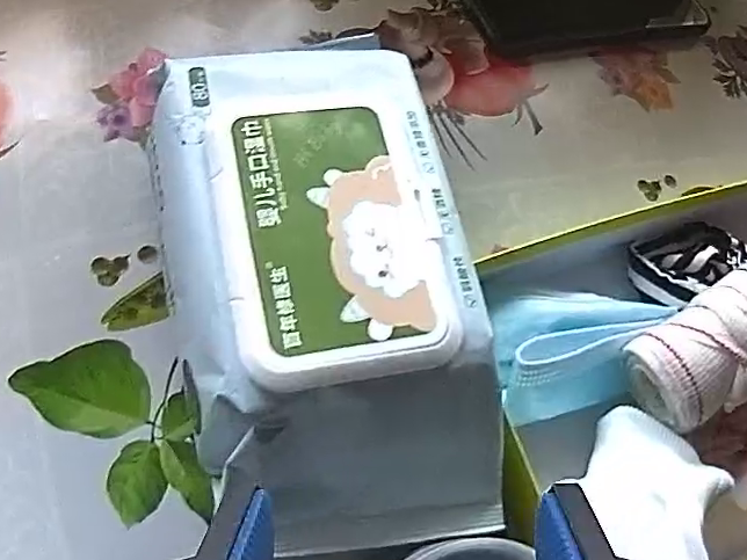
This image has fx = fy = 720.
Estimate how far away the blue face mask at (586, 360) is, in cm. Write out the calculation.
True span ≈ 4.3 cm
Opposite edges: (574, 293), (594, 405)
Apparent span = sqrt((594 - 574)^2 + (405 - 293)^2) = 114 px
Depth = focal length * true span / apparent span = 720 * 4.3 / 114 = 27.2 cm
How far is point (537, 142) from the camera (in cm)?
32.3
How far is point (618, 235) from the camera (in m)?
0.287
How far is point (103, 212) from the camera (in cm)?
25.8
